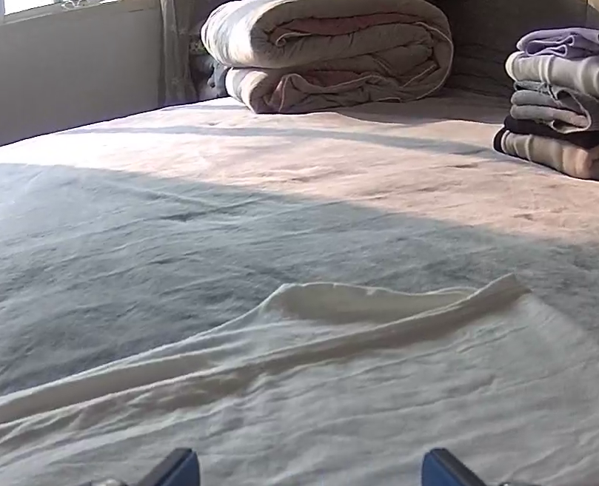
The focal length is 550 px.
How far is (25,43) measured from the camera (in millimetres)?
2268

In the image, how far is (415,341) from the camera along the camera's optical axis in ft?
0.903

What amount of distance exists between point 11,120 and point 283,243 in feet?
7.780

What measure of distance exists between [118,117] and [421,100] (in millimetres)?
1744

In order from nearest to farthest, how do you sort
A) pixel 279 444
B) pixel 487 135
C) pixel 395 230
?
pixel 279 444, pixel 395 230, pixel 487 135

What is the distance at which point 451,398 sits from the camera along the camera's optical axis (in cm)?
22.8

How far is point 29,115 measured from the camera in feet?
7.683

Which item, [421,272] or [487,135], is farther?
[487,135]

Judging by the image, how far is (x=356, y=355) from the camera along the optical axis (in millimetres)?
265

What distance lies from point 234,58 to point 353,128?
53.3 centimetres

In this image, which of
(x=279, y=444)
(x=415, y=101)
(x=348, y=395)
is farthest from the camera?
(x=415, y=101)

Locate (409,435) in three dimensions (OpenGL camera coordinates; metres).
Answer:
(0.043, -0.075, -0.206)

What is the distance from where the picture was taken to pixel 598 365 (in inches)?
9.29

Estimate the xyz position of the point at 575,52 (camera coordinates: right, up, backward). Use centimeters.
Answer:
(31.7, 23.5, -56.6)

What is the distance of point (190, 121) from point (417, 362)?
1.103m

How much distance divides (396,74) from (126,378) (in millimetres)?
1159

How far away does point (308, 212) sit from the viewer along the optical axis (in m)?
0.511

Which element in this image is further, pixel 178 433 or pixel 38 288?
pixel 38 288

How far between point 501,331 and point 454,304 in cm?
3.1

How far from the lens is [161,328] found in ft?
1.033

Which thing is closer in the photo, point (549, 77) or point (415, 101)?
point (549, 77)

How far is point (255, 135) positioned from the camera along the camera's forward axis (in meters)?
0.935

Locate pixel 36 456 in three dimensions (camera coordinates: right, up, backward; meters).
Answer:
(-0.109, -0.084, -0.198)
